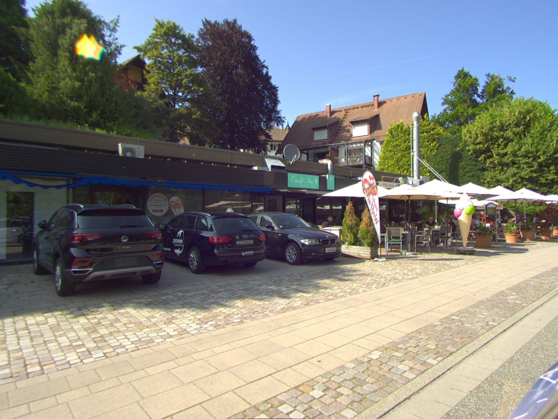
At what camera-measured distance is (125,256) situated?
600 centimetres

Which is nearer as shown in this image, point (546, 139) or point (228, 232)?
point (228, 232)

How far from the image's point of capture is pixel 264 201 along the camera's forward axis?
17.0 metres

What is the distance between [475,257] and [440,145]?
22211mm

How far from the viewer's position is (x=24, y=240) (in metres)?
10.3

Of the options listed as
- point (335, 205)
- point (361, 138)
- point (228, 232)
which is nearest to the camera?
point (228, 232)

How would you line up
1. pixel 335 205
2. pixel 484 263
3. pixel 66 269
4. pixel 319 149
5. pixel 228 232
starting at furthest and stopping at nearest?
pixel 319 149, pixel 335 205, pixel 484 263, pixel 228 232, pixel 66 269

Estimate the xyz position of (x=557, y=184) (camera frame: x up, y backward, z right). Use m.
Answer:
(1.79, -25.92, 20.58)

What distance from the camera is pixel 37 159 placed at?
9234 millimetres

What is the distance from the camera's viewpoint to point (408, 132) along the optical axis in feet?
105

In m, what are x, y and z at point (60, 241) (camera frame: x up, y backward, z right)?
(-0.52, -5.74, -3.65)

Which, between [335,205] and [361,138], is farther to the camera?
[361,138]

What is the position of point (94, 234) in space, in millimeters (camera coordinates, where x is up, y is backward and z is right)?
(-401, -5762, -3094)

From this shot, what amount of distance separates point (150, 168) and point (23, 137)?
4.68 metres

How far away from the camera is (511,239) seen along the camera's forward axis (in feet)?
54.3

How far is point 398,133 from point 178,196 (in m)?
23.8

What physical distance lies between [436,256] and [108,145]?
41.0 ft

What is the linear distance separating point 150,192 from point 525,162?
2729cm

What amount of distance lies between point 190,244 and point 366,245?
211 inches

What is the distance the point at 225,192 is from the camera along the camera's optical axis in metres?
15.0

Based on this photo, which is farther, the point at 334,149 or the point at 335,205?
the point at 334,149

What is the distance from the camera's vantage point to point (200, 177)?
40.7ft

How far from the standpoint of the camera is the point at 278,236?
10.2 meters
